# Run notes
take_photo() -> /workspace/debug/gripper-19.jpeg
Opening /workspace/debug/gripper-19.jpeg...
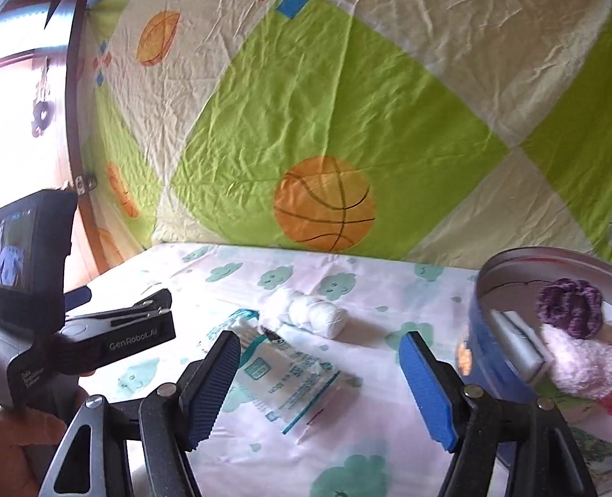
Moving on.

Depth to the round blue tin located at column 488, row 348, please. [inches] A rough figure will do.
5 inches
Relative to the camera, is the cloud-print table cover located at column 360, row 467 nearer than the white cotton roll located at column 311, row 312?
Yes
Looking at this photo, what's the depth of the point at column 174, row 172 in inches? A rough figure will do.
18 inches
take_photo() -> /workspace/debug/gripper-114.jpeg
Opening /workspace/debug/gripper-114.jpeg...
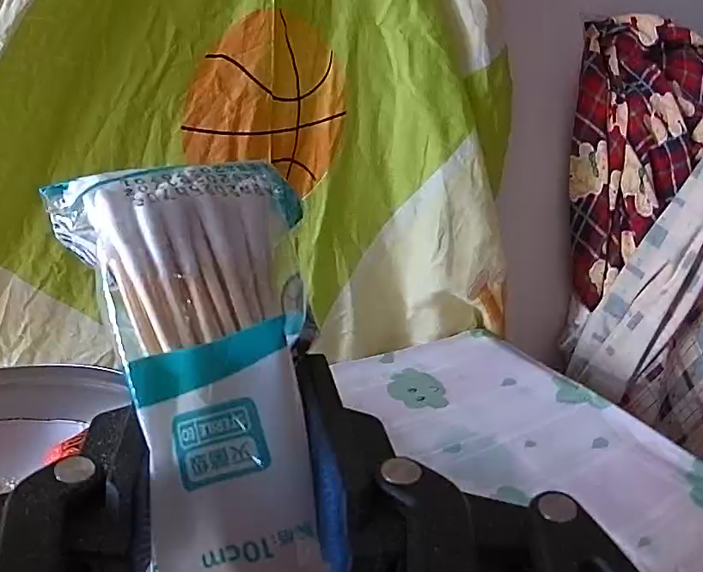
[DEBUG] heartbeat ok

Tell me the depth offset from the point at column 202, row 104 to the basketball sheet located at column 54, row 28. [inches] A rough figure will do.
-3 inches
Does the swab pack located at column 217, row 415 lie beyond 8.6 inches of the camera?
No
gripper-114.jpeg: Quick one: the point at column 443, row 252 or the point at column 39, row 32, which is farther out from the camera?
The point at column 443, row 252
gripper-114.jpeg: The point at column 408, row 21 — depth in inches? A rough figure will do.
16 inches
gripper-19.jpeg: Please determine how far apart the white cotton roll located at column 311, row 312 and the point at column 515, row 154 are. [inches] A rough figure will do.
12 inches
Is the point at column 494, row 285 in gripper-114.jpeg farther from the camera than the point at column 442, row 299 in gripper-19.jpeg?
Yes
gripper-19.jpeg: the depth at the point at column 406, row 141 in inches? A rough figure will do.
11 inches
